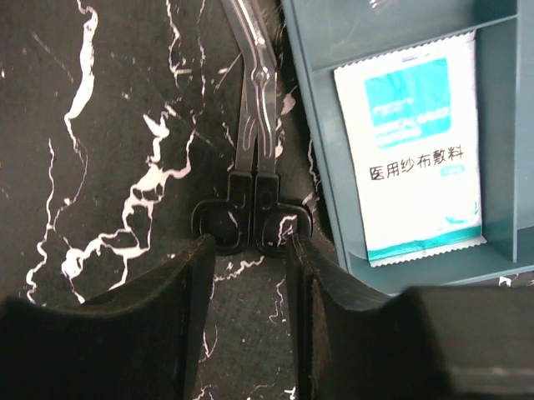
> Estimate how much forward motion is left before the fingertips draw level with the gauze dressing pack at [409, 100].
1.6 inches more.
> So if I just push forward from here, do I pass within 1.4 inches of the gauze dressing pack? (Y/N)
N.
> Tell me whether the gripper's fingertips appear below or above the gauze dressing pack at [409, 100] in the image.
The gripper's fingertips appear below the gauze dressing pack at [409, 100] in the image.
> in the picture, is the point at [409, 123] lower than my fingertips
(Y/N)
N.
